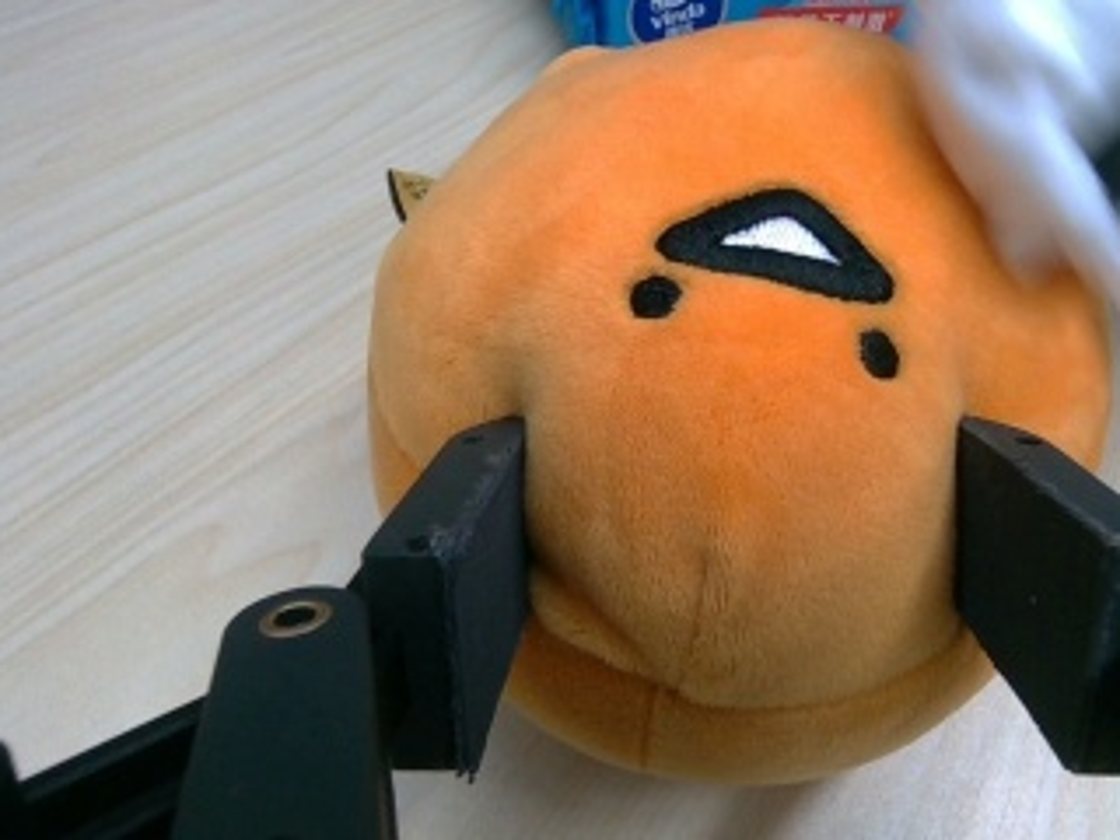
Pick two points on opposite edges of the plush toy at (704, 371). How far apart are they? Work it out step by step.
Real size: about 9.6 cm
Edges: (501, 117), (967, 699)
Size in the image = sqrt((967 - 501)^2 + (699 - 117)^2) = 746 px
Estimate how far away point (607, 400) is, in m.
0.08
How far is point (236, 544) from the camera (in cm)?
16.4
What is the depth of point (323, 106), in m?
0.28
